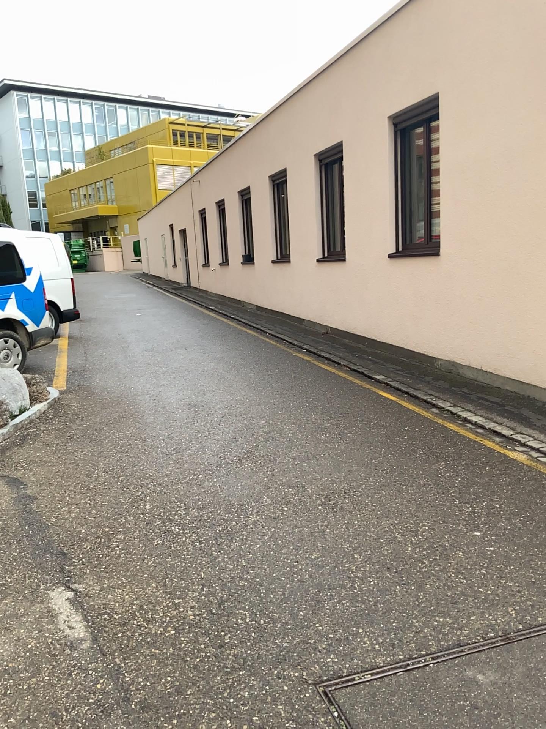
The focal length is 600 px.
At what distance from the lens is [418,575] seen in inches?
112

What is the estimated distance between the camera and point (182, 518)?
348cm

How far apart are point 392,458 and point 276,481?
0.93 metres

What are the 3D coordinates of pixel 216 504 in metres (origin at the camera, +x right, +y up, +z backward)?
(-0.34, -0.89, -3.67)

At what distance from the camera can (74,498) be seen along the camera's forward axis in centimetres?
377

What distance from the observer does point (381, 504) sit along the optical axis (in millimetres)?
3631

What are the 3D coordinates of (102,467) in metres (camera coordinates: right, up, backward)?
(-1.20, -0.78, -4.29)

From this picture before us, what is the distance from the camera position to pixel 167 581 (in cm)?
284

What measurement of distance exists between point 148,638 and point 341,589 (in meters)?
0.88

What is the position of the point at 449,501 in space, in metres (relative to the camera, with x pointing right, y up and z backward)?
(1.07, -0.87, -3.65)

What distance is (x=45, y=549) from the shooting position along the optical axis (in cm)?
315

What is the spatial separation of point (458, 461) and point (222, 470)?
66.5 inches

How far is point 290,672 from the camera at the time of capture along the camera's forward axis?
2234 mm

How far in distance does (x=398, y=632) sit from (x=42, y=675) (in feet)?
4.51

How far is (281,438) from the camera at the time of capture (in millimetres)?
4809

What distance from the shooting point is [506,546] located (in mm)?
3107

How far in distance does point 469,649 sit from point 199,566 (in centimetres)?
129
